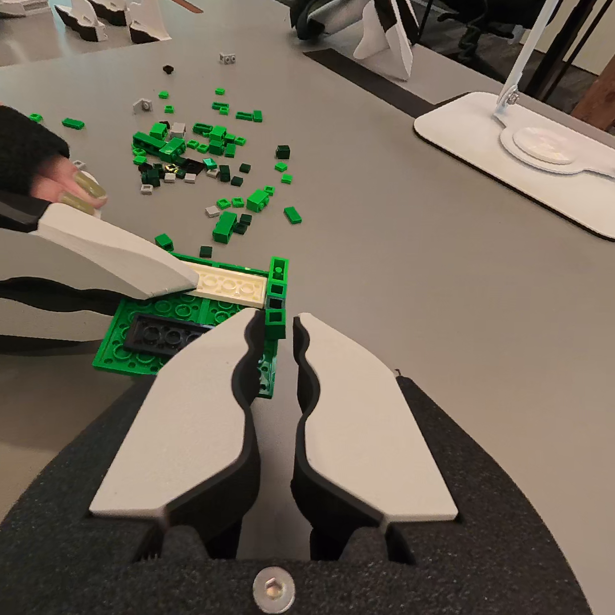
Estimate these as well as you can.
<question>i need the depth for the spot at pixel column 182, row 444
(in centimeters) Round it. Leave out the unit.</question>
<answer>7</answer>
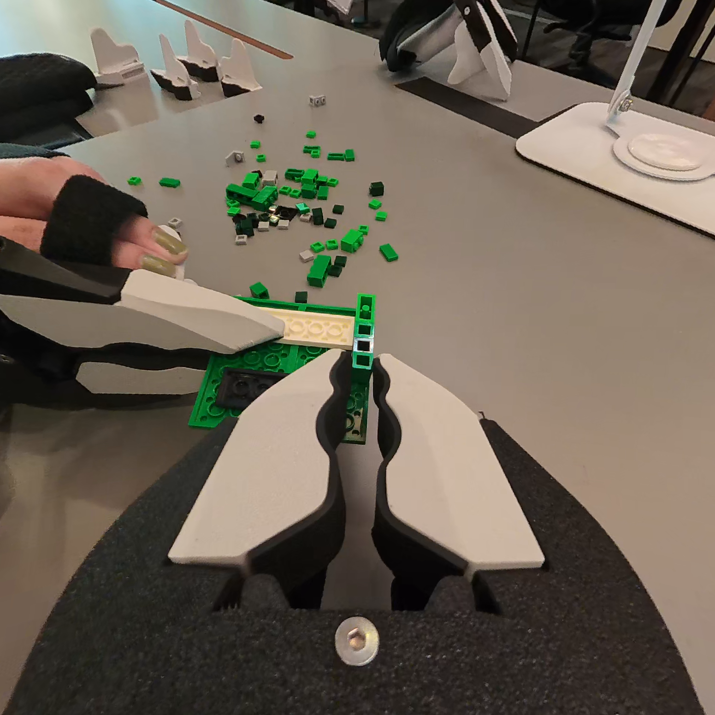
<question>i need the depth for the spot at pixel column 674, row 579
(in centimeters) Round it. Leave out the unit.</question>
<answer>15</answer>
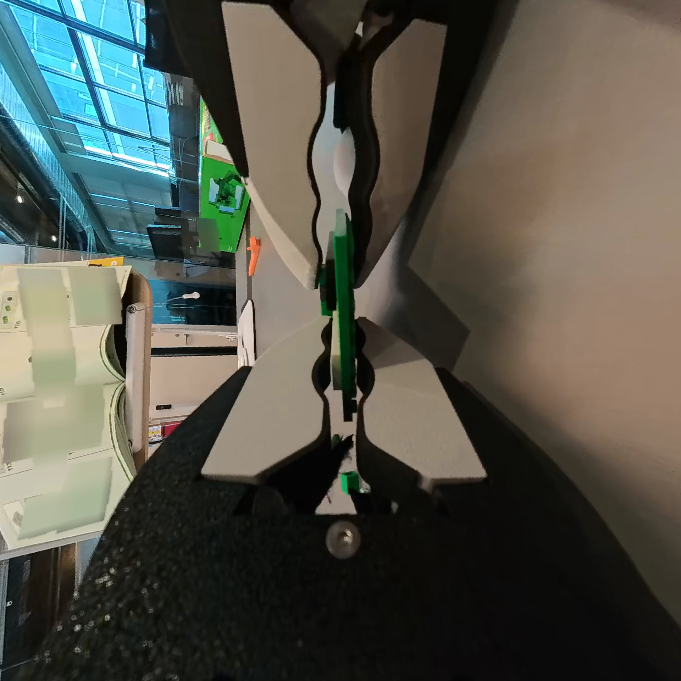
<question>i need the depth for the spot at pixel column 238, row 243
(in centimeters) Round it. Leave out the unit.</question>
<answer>63</answer>
